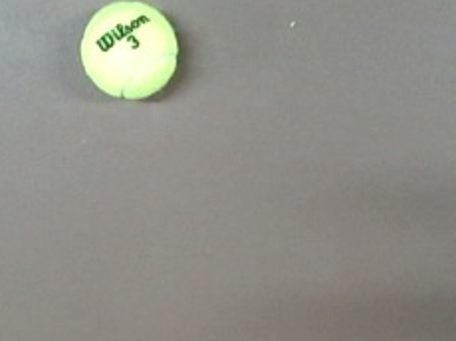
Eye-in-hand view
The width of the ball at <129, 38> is 6.6 centimeters.
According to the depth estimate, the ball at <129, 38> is 52.6 centimeters from the camera.
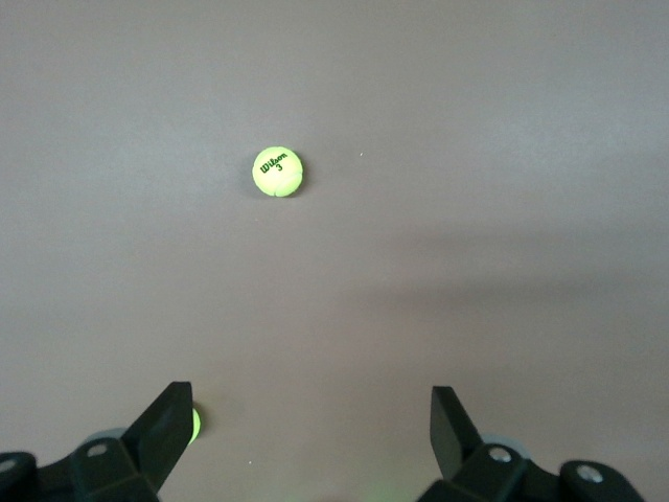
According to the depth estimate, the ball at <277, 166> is 53.8 centimeters from the camera.
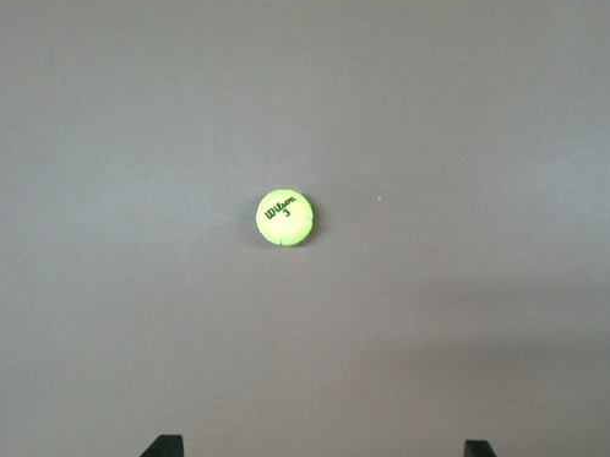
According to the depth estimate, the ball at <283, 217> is 55.8 centimeters from the camera.
